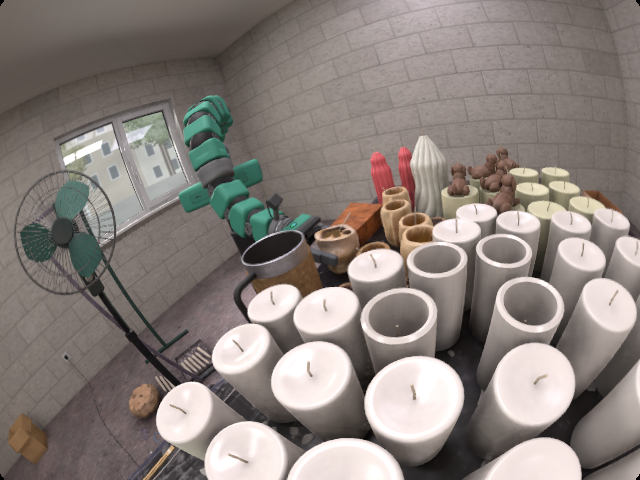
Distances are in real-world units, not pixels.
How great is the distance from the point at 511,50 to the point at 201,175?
2.43 meters

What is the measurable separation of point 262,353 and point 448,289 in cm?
17.9

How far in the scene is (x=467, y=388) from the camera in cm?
18.8

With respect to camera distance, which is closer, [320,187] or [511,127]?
[511,127]

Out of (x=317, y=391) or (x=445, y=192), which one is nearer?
(x=317, y=391)

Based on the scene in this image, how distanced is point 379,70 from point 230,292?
99.55 inches

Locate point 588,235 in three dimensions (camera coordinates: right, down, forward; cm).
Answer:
(32.7, -0.5, 15.7)

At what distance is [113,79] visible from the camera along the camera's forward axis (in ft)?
4.68

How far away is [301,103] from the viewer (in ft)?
7.71

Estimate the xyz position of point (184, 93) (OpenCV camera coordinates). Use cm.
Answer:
(-165.2, -178.6, 220.2)

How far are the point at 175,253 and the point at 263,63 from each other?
7.963ft

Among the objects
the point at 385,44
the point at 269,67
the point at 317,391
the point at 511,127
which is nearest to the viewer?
the point at 317,391

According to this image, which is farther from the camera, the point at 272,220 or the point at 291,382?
the point at 272,220

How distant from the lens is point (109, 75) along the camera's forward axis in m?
1.37

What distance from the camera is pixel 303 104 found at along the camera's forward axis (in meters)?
2.35

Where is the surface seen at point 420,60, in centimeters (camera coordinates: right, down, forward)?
(88.6, -158.2, 155.8)

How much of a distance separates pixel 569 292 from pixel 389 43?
93.23 inches

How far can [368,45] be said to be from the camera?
1685 mm

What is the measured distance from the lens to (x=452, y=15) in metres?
1.16

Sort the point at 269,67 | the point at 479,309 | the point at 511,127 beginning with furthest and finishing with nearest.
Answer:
1. the point at 269,67
2. the point at 511,127
3. the point at 479,309

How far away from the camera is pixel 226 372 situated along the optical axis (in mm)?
172

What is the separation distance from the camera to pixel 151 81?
5.949 ft

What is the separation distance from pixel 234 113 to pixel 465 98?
2819mm
